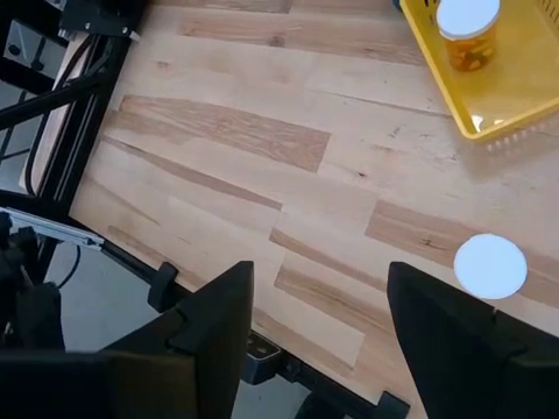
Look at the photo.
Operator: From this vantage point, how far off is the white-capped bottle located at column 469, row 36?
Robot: 29.3 cm
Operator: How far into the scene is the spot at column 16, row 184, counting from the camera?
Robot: 70.9 cm
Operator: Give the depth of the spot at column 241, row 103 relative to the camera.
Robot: 48.2 cm
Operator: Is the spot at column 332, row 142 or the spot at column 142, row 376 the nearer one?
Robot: the spot at column 142, row 376
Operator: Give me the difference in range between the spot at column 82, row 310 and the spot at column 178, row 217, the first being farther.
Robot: 140.6 cm
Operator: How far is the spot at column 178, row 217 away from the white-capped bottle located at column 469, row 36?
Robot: 38.1 cm
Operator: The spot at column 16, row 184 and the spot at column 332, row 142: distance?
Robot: 62.6 cm
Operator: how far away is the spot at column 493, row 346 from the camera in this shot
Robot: 6.0 cm
